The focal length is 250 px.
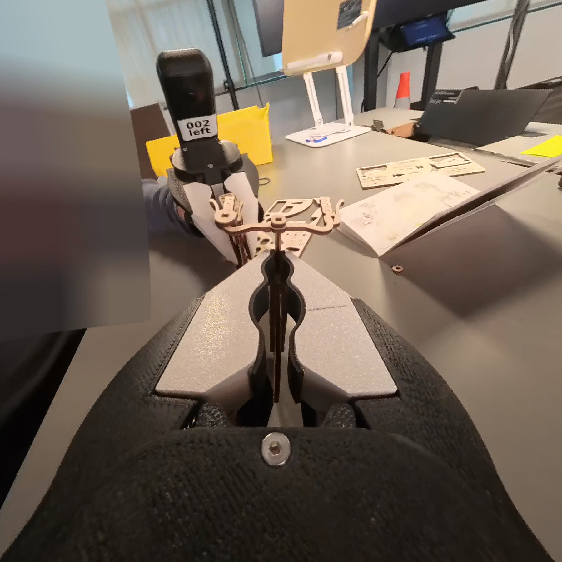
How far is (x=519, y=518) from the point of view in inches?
1.81

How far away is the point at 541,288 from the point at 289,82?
3.094 meters

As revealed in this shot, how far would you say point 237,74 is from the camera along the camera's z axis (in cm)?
242.0

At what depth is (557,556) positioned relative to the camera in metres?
0.104

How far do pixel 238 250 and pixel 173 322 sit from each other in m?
0.137

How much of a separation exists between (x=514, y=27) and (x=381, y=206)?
24.42 inches

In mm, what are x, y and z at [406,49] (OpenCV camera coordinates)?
(658, -1220, 1296)

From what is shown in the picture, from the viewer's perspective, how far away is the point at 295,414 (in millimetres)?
162

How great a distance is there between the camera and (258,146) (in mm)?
570

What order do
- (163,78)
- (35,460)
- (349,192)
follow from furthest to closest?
(349,192)
(163,78)
(35,460)

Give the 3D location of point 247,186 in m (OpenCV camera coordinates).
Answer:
(-0.034, -0.096, 0.250)

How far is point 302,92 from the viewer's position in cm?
259.0

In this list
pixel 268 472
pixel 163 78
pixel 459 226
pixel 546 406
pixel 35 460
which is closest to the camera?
pixel 268 472

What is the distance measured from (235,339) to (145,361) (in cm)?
2.6

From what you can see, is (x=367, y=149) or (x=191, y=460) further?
(x=367, y=149)

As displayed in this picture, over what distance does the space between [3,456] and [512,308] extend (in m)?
0.473

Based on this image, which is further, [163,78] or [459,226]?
[459,226]

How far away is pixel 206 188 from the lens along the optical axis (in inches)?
9.76

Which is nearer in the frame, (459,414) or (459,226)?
(459,414)

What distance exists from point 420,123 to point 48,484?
846mm

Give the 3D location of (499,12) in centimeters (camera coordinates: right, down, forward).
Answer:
(234.1, -287.8, 264.5)

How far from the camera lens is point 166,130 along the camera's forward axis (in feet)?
8.063

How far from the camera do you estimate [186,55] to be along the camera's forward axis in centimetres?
20.2
